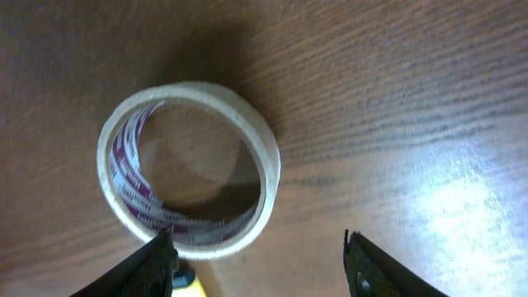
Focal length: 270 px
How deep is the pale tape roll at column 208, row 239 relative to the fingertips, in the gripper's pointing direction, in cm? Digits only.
4.3
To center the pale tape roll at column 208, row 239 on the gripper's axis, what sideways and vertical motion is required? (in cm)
3.0 to the left, 3.8 down
